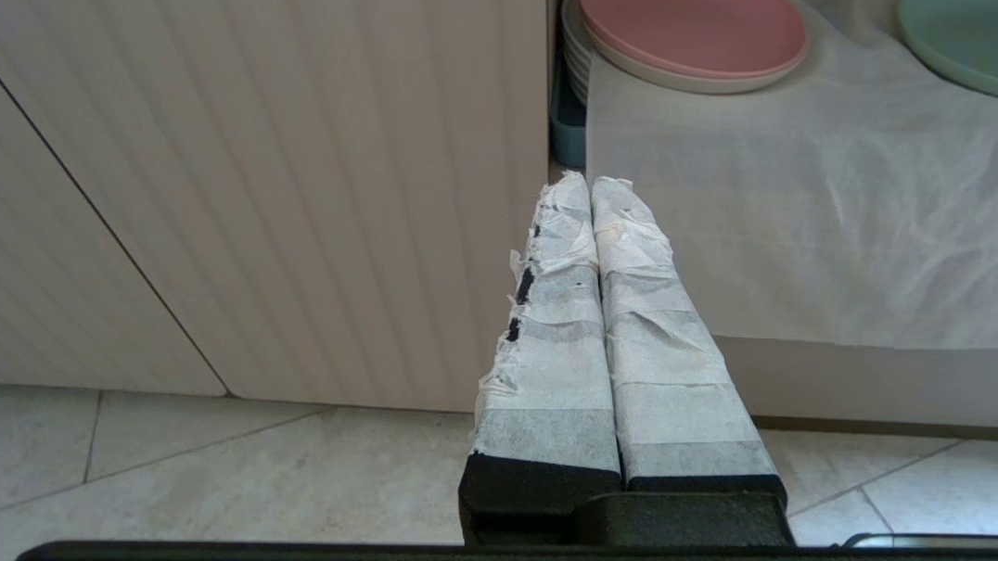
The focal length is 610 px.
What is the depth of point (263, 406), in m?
0.823
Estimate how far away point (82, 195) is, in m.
0.513
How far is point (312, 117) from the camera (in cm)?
43.5
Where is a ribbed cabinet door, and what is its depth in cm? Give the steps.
Position in the image: (251, 134)
Edge pixels: (57, 152), (545, 152)
Span in pixels = 545 - 57 = 488 px
Actual span ≈ 39.0 cm
Distance from the camera = focal length × actual span / span in pixels = 610 × 39.0 / 488 = 48.8 cm
